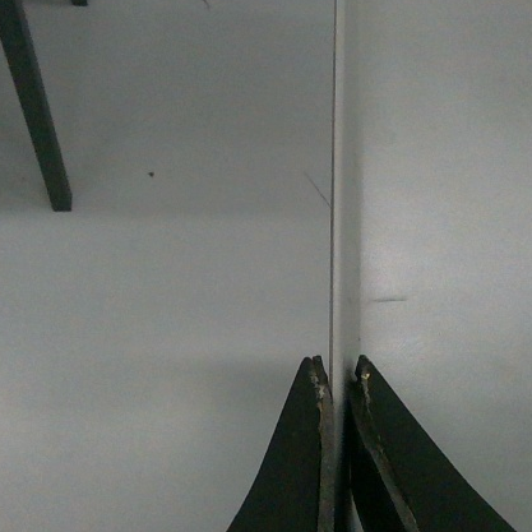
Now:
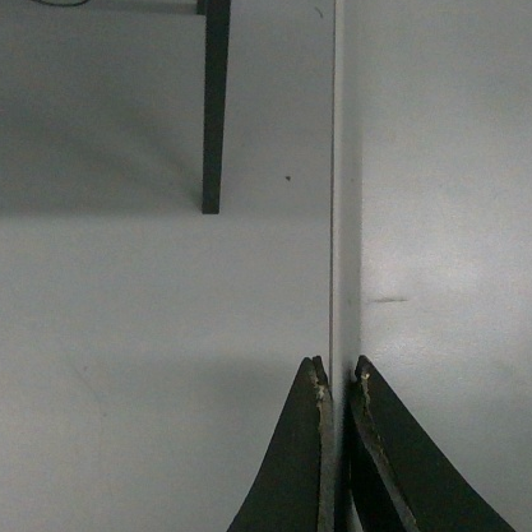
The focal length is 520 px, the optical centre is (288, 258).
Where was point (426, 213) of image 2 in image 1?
moved
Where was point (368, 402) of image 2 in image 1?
on the gripper
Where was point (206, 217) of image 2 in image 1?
[57, 215]
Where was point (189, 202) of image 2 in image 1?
[39, 199]
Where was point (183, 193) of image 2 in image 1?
[33, 189]
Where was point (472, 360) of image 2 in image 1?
moved
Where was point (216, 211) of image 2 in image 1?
[68, 208]
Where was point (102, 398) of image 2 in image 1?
out of view
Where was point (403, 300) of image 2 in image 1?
moved
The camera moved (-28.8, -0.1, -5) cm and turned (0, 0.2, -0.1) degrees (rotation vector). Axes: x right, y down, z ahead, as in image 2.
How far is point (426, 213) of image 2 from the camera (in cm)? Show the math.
Match in image 1: it moved, so can't triangulate
Depth by eye ~ 11.8 cm
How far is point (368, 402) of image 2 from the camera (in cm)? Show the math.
Match in image 1: it moves with the camera, so can't triangulate
Depth by eye ~ 8.2 cm
